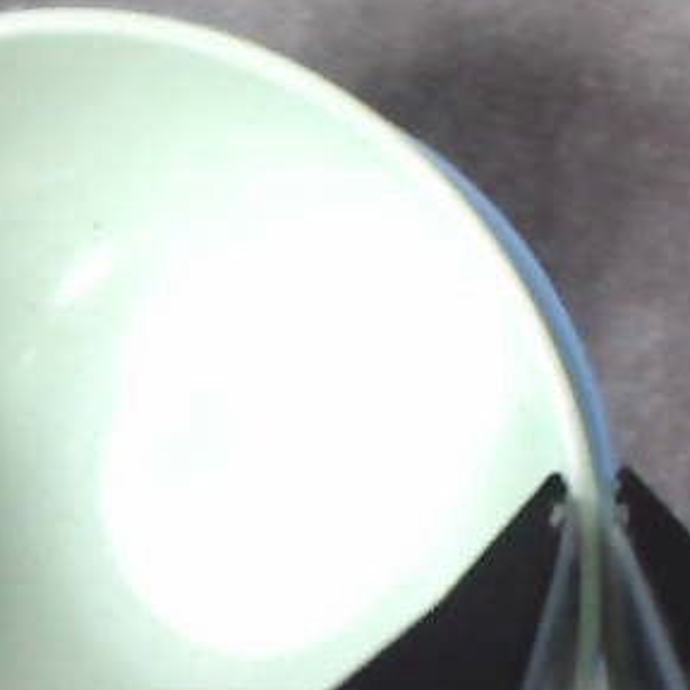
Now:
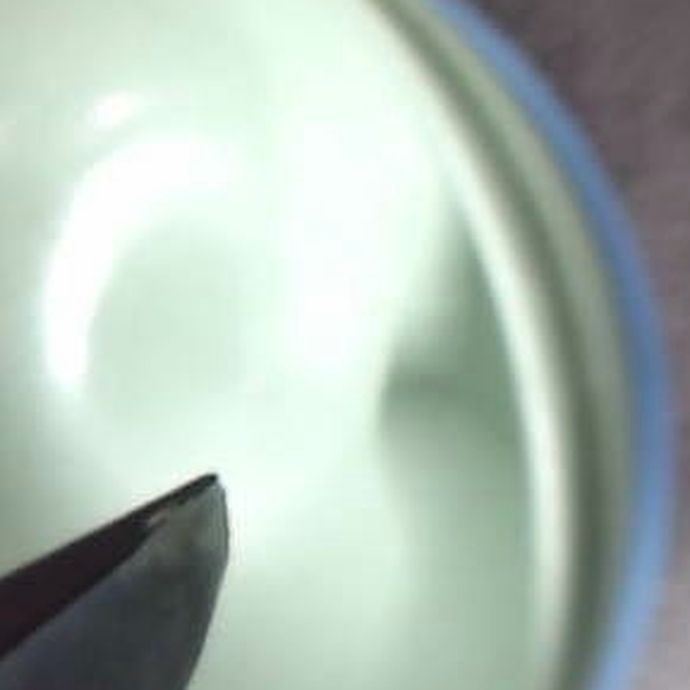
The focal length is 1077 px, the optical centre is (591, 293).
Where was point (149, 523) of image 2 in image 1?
on the gripper
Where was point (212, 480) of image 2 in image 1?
on the gripper
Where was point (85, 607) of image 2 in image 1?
on the gripper
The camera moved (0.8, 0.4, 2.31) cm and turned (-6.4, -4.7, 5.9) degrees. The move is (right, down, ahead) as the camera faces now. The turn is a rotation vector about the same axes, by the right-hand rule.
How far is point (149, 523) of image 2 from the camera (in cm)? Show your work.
In image 1: it moves with the camera, so can't triangulate
Depth by eye: about 11.3 cm
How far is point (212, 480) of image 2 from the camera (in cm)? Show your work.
In image 1: it moves with the camera, so can't triangulate
Depth by eye: about 12.7 cm
